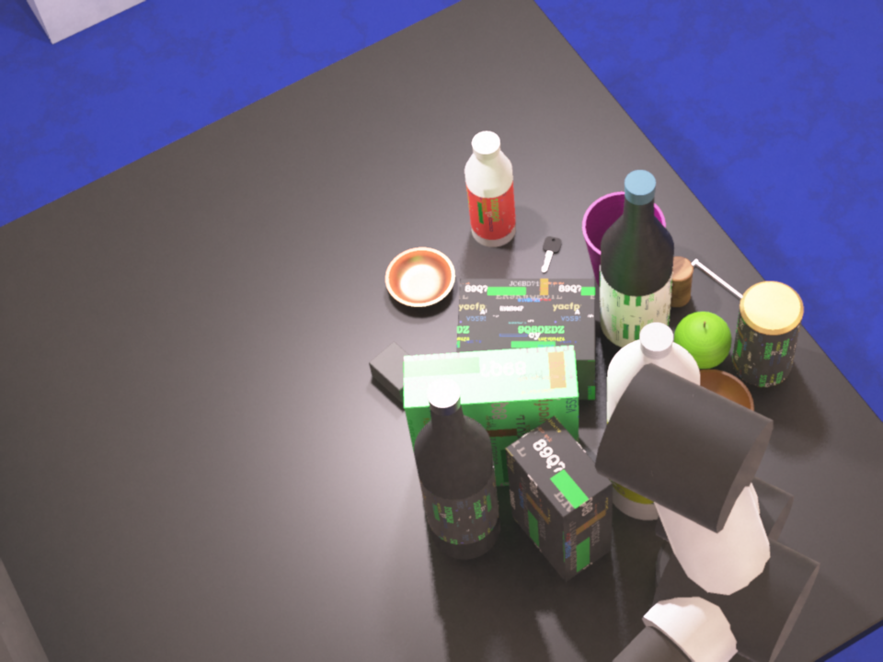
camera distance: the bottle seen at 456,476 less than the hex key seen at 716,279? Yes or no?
Yes
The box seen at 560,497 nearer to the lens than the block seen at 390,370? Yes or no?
Yes
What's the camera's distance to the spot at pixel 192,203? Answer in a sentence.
I'd estimate 2.03 m.
